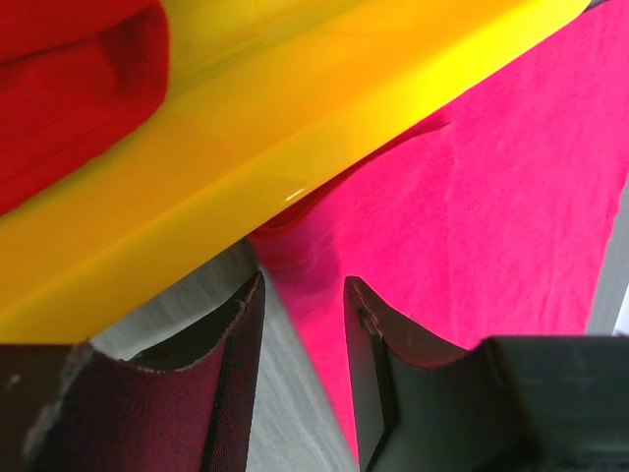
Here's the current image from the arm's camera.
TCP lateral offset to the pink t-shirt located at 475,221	right: 9.9cm
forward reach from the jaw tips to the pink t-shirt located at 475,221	7.1cm
